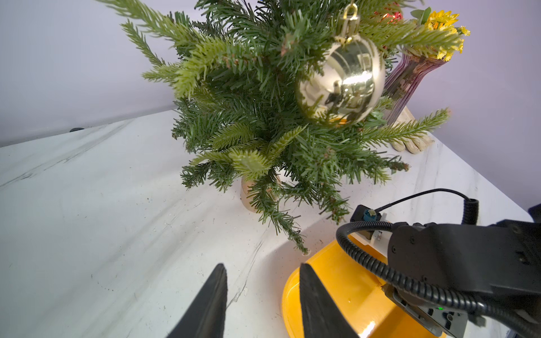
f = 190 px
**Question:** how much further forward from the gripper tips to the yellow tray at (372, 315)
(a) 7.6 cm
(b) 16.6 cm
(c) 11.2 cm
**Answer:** c

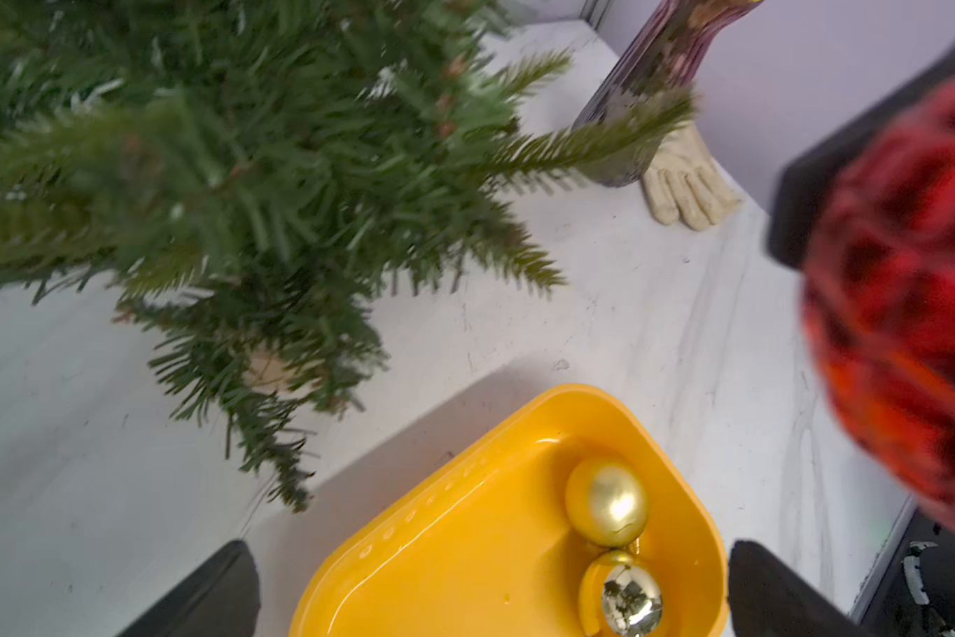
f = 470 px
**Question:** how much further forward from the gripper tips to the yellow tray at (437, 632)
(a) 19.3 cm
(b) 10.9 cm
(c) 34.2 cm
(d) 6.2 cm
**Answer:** b

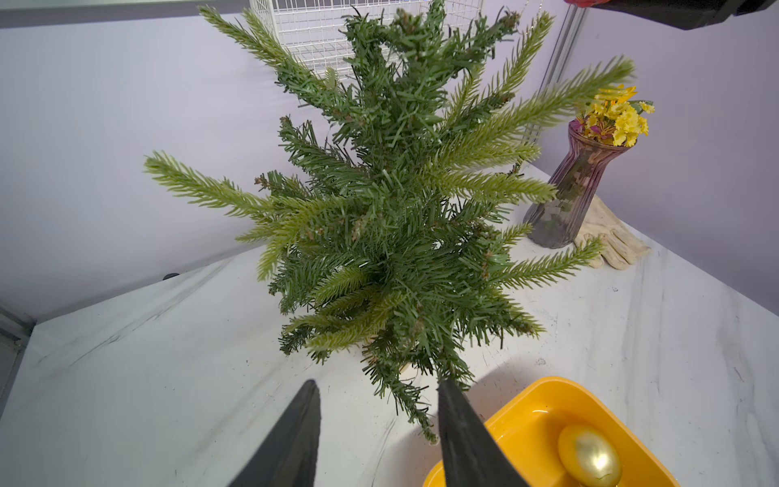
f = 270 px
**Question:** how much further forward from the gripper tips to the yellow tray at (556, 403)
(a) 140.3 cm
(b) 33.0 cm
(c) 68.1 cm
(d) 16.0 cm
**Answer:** d

